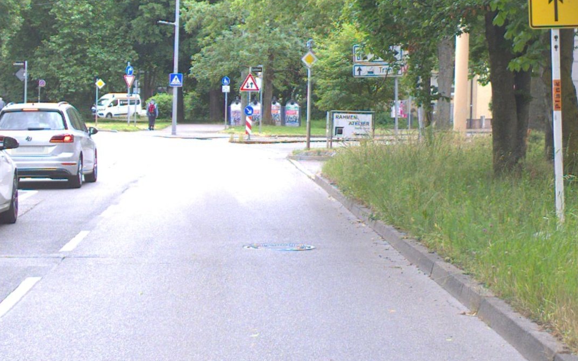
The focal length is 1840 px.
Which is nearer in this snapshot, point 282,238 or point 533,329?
point 533,329

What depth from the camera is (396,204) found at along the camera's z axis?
950 inches

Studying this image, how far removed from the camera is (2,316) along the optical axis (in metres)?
13.2

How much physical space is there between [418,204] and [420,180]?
157 centimetres

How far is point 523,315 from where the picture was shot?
41.3 ft

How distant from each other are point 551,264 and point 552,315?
373mm

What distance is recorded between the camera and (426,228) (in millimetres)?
19776

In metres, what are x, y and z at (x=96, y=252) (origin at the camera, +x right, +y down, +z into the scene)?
(-1.97, 0.74, 18.83)

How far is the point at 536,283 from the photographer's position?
1240cm

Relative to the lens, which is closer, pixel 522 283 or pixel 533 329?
pixel 533 329

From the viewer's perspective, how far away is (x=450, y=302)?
1468 centimetres

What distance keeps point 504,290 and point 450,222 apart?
5424mm

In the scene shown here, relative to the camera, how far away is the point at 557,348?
1094cm

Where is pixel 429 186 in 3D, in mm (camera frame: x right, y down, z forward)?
(1766, 69, 23187)

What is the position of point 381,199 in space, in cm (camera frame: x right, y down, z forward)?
(129, 26, 2582)

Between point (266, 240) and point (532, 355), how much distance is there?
9534mm

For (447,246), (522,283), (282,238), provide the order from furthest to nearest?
1. (282,238)
2. (447,246)
3. (522,283)

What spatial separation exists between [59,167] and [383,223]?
1042 cm

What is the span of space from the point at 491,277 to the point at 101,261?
482 cm

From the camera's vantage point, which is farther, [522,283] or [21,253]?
[21,253]

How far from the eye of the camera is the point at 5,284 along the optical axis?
51.9 feet

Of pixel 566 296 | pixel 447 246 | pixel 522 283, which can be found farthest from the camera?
pixel 447 246

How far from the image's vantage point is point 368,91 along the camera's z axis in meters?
56.4
